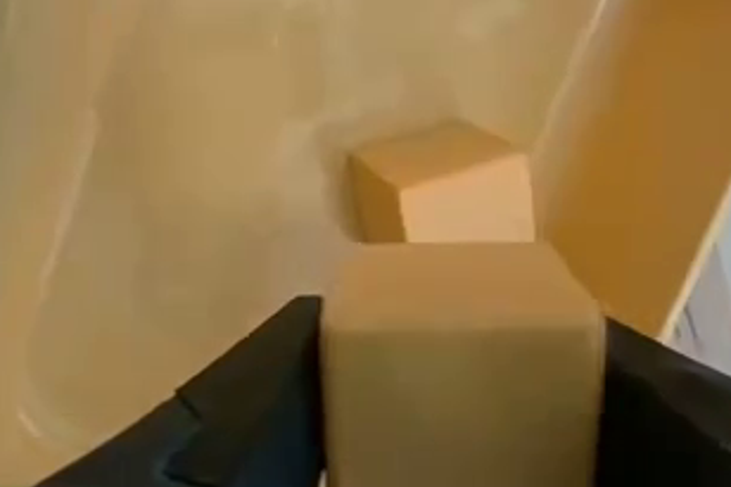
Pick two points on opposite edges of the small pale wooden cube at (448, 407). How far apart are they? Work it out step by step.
Physical span ≈ 3.0 cm
Opposite edges: (326, 407), (599, 407)
Span in the image = 599 - 326 = 273 px
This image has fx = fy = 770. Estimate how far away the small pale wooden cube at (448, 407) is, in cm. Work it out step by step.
Depth = focal length × physical span / span in the image = 770 × 3.0 / 273 = 8.5 cm
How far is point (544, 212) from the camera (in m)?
0.195
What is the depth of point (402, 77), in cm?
17.5
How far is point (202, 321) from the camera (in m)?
0.176
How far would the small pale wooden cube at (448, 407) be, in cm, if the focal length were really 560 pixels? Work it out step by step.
Depth = focal length × physical span / span in the image = 560 × 3.0 / 273 = 6.2 cm
